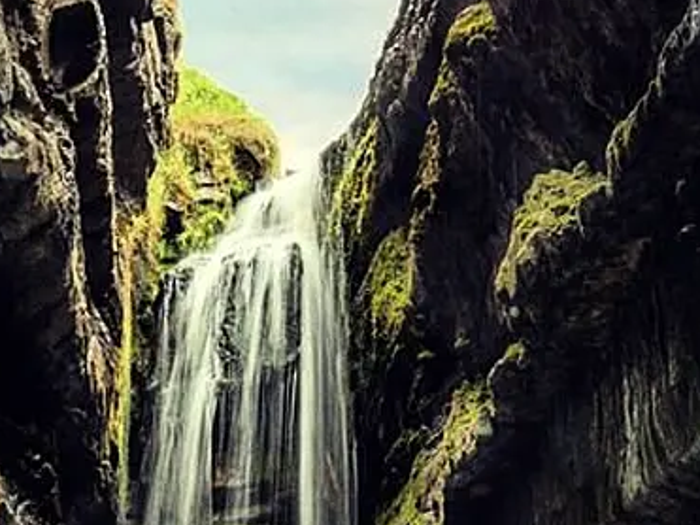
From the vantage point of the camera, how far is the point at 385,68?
24181 mm

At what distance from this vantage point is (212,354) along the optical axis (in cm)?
2563

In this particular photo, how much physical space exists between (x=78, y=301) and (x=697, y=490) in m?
9.17

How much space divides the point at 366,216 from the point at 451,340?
23.5ft

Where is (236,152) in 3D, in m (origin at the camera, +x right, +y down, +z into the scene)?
(-3.53, -3.43, 35.62)

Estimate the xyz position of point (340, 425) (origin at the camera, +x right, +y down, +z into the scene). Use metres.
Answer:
(-0.21, 3.39, 23.96)

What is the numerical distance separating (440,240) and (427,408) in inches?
135

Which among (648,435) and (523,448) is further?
(523,448)

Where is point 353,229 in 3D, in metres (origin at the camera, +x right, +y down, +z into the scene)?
(0.07, -0.74, 25.97)

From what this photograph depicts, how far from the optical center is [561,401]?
13.1 meters

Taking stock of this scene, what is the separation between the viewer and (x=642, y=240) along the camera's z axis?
10.4 m

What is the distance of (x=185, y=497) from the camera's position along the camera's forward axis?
77.4 feet

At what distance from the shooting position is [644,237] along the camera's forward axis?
1036cm

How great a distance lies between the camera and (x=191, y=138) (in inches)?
1360

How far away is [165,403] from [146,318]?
7.59 feet

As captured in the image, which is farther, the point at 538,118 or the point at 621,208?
the point at 538,118

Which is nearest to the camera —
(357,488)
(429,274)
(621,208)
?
(621,208)

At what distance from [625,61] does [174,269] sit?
58.1 feet

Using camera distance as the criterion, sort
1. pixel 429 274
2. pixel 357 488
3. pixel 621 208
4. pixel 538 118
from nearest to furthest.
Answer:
1. pixel 621 208
2. pixel 538 118
3. pixel 429 274
4. pixel 357 488

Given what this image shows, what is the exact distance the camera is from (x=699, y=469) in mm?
9700

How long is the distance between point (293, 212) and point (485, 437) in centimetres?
1656

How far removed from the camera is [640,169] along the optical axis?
9.67 m

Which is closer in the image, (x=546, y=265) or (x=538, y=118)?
(x=546, y=265)
